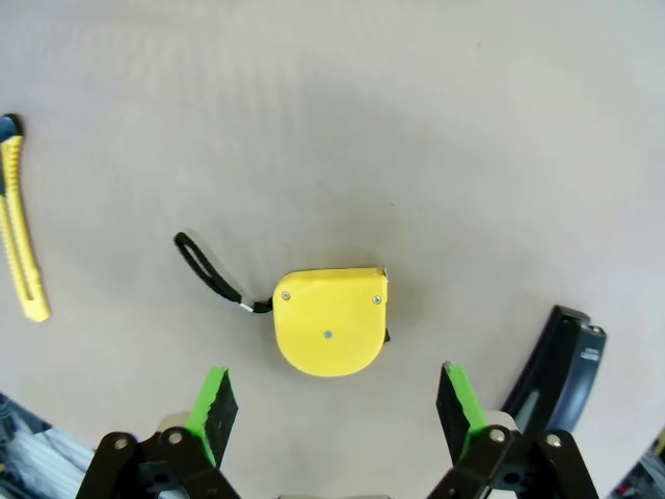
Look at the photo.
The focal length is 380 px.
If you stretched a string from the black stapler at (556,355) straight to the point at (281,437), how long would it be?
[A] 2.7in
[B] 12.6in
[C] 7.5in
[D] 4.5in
[C] 7.5in
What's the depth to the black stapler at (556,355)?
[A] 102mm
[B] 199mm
[B] 199mm
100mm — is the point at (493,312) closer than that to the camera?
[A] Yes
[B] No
[B] No
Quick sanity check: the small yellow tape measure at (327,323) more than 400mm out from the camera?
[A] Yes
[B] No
[B] No
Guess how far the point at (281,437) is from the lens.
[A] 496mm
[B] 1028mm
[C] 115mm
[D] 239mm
[D] 239mm
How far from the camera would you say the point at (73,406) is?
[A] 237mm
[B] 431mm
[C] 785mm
[A] 237mm
